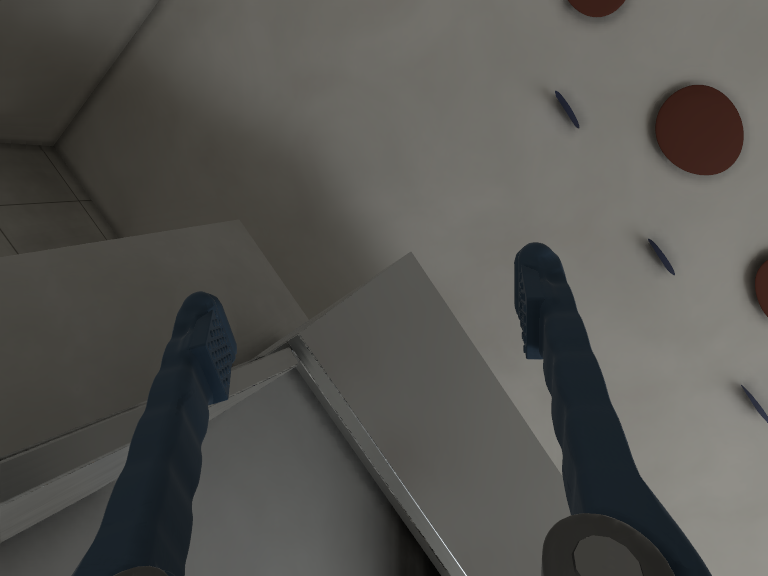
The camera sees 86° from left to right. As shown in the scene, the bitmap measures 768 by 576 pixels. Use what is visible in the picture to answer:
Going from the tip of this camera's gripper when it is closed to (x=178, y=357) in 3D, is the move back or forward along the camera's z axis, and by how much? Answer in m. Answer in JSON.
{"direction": "back", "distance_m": 0.040}

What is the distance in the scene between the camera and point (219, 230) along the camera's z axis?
0.928 metres

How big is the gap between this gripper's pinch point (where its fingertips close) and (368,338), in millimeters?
290

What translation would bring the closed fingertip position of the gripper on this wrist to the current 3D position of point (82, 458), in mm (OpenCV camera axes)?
(-139, 77, 21)

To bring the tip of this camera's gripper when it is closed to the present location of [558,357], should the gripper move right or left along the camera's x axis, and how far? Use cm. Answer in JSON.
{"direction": "right", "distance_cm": 5.3}

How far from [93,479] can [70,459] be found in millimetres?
138

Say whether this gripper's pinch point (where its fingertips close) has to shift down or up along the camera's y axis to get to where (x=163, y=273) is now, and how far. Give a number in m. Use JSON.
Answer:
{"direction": "up", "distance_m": 0.031}

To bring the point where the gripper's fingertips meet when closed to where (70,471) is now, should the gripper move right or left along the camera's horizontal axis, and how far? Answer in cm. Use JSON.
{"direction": "left", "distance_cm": 14.0}

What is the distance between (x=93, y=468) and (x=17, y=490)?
2.15 inches

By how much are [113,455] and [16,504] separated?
0.041 meters

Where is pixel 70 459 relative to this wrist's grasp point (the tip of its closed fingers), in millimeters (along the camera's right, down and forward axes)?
(-141, 75, 17)

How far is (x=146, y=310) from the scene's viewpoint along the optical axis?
0.674 metres

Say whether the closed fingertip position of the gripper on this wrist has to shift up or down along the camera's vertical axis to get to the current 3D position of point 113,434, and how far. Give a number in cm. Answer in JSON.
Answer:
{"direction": "down", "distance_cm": 7.1}

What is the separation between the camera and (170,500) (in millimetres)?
93

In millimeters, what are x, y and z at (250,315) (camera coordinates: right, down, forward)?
(-281, 58, 864)

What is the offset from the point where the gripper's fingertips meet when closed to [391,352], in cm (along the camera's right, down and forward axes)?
(1.5, 7.1, 31.2)

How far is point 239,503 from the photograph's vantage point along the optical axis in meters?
0.629

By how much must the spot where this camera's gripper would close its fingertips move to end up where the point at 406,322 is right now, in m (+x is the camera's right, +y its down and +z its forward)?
(0.037, 0.043, 0.394)

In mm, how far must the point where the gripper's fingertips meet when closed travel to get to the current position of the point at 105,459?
169

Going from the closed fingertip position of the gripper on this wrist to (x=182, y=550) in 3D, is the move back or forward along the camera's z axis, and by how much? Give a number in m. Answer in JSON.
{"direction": "back", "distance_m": 0.083}
